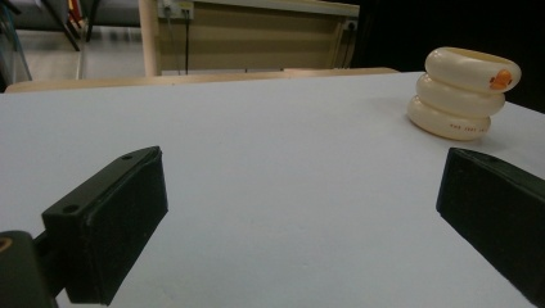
Estimate how far from the lens the cup near 463,93 is.
(a) 330 millimeters
(b) 179 millimeters
a
Determine whether the wooden desk near 251,39 is located at a distance greater than 3000 millimeters from the camera.
(a) No
(b) Yes
a
Does the point at 424,253 appear closer to the camera than the point at 140,170 in this picture?
(a) Yes
(b) No
b
Based on this photo, what's the distance between the wooden desk near 251,39 and the cup near 463,93?
(a) 1506 millimeters
(b) 2217 millimeters
(c) 3265 millimeters
(d) 4808 millimeters
a
What depth does the camera see the point at 320,191 at?
(a) 238 millimeters
(b) 161 millimeters
a
